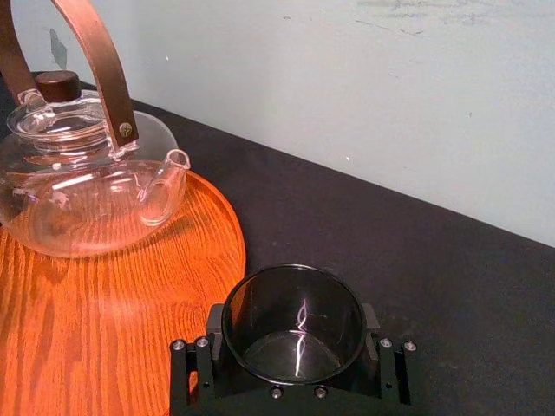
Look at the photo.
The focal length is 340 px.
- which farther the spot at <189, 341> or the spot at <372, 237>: spot at <372, 237>
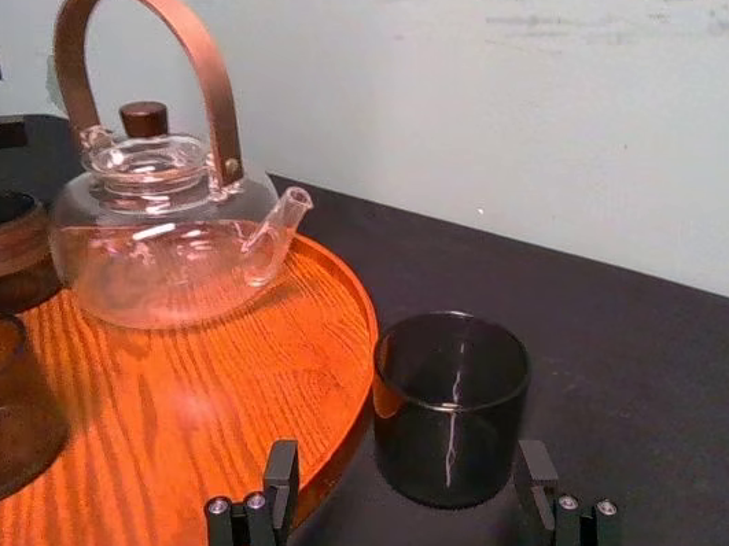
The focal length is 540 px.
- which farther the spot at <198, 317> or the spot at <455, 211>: spot at <455, 211>
